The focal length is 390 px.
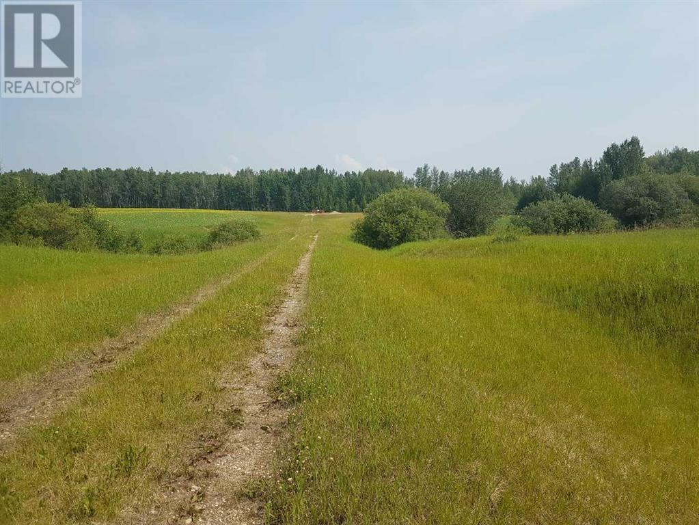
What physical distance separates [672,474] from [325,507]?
4.18 metres

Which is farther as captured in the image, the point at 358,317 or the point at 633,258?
the point at 633,258

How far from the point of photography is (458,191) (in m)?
53.6

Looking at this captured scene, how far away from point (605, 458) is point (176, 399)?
5518mm

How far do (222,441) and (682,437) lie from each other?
20.5 ft

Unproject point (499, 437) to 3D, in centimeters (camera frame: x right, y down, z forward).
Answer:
(176, 207, 456)

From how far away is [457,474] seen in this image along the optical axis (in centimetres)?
386

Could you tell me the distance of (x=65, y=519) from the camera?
10.8 feet

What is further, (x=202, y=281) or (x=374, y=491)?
(x=202, y=281)

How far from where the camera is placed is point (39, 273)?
61.2 ft

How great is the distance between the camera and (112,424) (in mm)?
4637

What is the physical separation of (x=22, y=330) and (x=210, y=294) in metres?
4.96

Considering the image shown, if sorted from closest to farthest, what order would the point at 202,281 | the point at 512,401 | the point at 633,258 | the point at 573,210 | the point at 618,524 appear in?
the point at 618,524 < the point at 512,401 < the point at 633,258 < the point at 202,281 < the point at 573,210

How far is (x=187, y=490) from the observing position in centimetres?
366

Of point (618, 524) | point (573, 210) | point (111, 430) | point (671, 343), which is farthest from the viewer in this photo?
point (573, 210)

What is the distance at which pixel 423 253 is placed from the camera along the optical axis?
2848 centimetres

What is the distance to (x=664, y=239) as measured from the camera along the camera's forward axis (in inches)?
597

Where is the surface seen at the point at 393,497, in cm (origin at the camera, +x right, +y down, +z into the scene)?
(39, 210, 346)

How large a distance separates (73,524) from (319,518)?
6.71 ft

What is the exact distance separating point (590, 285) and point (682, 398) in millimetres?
4954

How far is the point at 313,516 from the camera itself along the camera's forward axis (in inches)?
129

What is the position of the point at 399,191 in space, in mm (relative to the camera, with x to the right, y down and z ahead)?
(5663, -8029, 43906)

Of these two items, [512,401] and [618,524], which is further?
[512,401]
